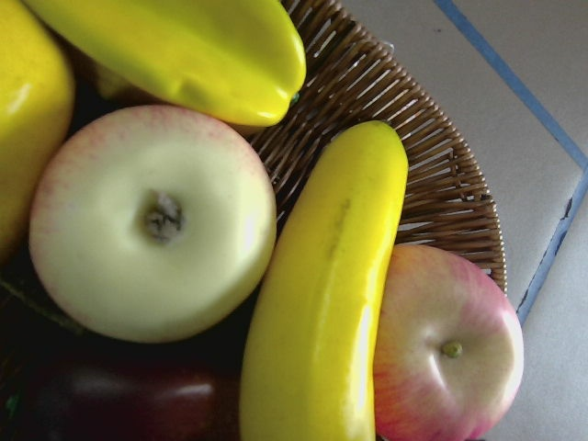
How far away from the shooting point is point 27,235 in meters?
0.139

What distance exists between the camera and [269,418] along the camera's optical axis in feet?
0.393

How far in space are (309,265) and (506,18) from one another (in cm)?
24.4

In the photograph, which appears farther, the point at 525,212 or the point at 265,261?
the point at 525,212

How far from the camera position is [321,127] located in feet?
0.686

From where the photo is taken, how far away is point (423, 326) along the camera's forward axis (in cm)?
15.4

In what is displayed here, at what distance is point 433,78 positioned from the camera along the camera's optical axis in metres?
0.253

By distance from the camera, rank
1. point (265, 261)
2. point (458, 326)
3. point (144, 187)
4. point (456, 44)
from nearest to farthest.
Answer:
point (144, 187) < point (265, 261) < point (458, 326) < point (456, 44)

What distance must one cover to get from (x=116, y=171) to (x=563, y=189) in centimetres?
29.8

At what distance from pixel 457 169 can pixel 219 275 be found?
0.461 feet

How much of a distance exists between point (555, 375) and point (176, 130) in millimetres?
304

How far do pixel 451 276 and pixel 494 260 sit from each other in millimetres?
69

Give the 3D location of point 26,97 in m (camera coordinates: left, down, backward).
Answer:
(0.074, -0.033, -0.116)

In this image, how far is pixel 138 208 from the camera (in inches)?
4.60

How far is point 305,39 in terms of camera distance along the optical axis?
18.5 centimetres

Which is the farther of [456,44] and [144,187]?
[456,44]

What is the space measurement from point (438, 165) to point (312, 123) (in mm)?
66

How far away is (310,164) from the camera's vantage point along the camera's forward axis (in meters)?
0.211

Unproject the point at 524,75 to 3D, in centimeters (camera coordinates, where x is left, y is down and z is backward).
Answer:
(-15.3, -9.5, -28.2)

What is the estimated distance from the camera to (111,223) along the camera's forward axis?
0.376 ft

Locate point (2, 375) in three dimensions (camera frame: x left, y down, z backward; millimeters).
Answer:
(112, 60, -161)

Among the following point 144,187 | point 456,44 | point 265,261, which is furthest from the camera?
point 456,44

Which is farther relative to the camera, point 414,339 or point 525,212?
point 525,212
